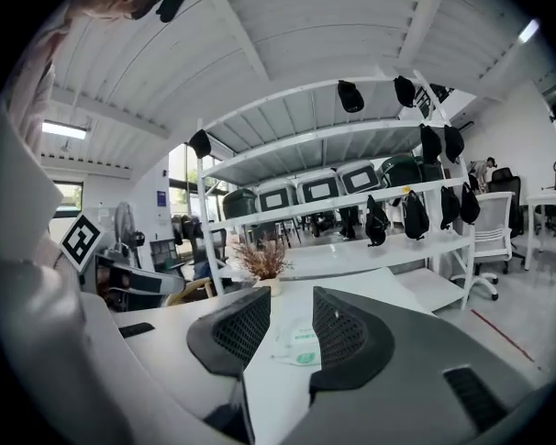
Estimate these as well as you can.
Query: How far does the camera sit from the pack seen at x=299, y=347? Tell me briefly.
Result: Close to 0.240 m.
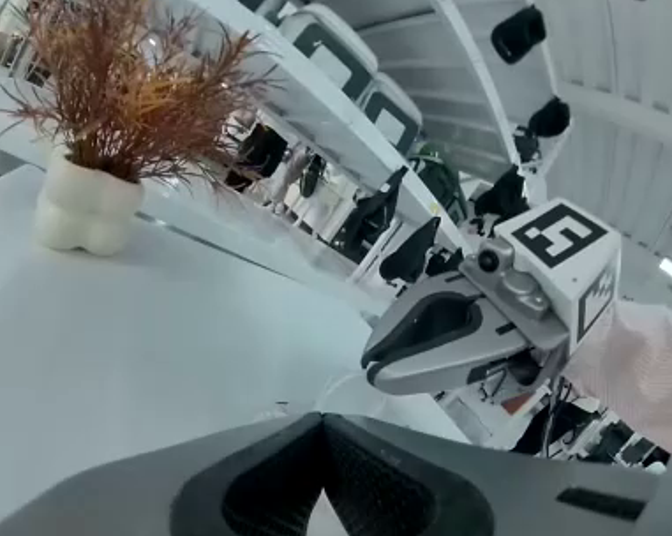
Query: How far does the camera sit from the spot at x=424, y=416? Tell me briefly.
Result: Close to 0.347 m.
